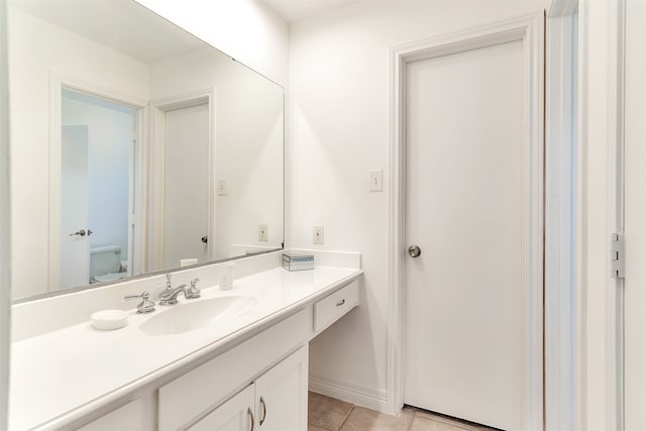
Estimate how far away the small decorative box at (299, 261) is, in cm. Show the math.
Edges: (281, 261), (314, 261)
Physical size ≈ 19.1 cm
Size in pixels = 314 − 281 = 33 px
Focal length ≈ 330 px
Distance from the camera = focal length × physical size ÷ size in pixels = 330 × 19.1 ÷ 33 = 191.0 cm
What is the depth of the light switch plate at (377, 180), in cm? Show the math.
Edges: (376, 170), (376, 191)
Physical size ≈ 12.1 cm
Size in pixels = 191 − 170 = 21 px
Distance from the camera = focal length × physical size ÷ size in pixels = 330 × 12.1 ÷ 21 = 190.1 cm
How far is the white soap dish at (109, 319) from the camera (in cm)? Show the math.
Edges: (90, 320), (128, 320)
Physical size ≈ 11.2 cm
Size in pixels = 128 − 90 = 38 px
Distance from the camera = focal length × physical size ÷ size in pixels = 330 × 11.2 ÷ 38 = 97.3 cm
